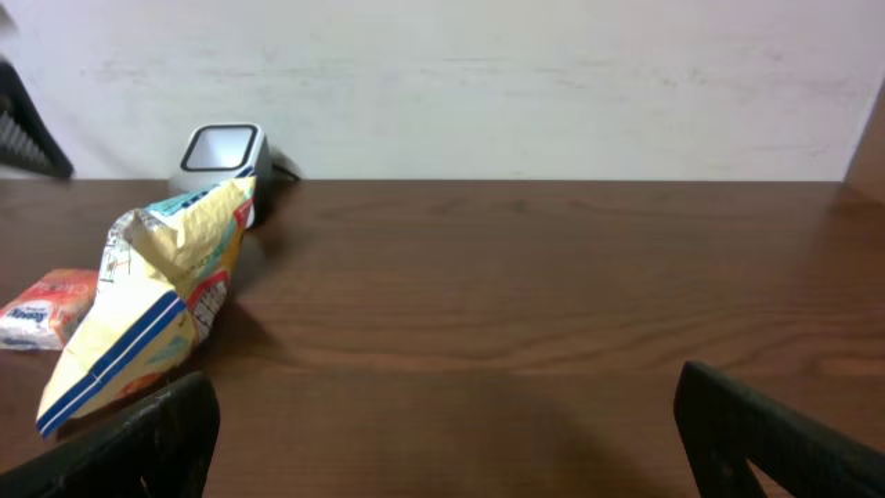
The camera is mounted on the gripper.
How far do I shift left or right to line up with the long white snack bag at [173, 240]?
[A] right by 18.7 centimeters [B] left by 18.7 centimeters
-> B
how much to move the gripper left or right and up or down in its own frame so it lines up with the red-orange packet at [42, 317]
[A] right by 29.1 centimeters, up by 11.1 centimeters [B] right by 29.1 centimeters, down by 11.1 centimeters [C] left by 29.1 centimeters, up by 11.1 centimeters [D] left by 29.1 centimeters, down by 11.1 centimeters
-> D
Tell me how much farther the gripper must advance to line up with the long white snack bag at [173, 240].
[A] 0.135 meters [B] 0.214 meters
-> B
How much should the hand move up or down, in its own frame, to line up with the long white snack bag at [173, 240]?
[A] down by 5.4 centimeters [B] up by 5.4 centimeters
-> A
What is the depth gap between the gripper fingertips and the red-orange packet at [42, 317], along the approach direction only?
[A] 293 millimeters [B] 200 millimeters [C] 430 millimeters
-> B
